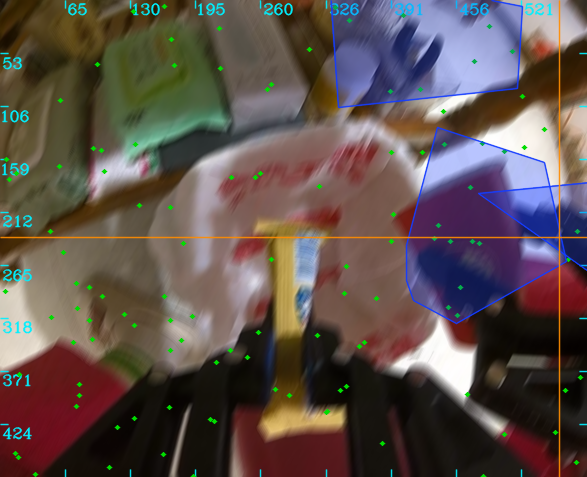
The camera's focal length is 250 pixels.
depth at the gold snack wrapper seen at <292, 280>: 102 millimetres
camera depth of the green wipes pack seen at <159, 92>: 161 millimetres
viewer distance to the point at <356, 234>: 323 millimetres
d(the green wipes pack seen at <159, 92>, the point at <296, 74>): 118 millimetres
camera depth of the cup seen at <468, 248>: 87 millimetres
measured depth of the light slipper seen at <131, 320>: 296 millimetres
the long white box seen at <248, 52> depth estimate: 168 millimetres
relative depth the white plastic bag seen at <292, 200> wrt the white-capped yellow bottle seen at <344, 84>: 148 millimetres
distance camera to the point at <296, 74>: 175 millimetres
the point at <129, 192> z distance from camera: 203 millimetres
